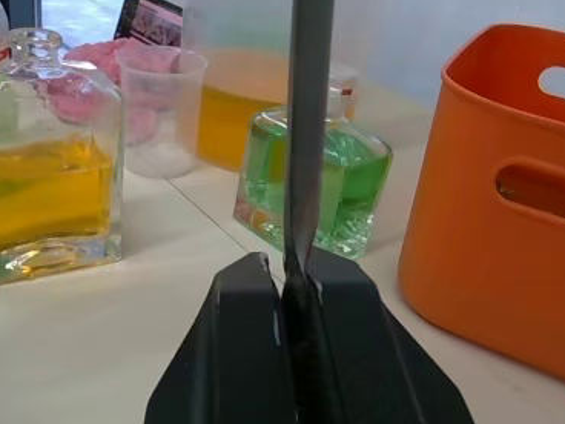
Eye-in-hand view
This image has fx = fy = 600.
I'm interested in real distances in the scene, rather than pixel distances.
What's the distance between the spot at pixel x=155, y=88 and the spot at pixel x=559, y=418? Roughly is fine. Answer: 35 cm
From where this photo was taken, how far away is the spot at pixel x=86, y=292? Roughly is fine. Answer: 36 cm
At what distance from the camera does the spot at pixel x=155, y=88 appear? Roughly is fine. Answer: 46 cm
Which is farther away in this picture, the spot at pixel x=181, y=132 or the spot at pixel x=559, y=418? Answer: the spot at pixel x=181, y=132
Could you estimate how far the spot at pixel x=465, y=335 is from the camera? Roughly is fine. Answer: 38 cm
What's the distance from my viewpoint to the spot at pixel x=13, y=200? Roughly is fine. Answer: 33 cm
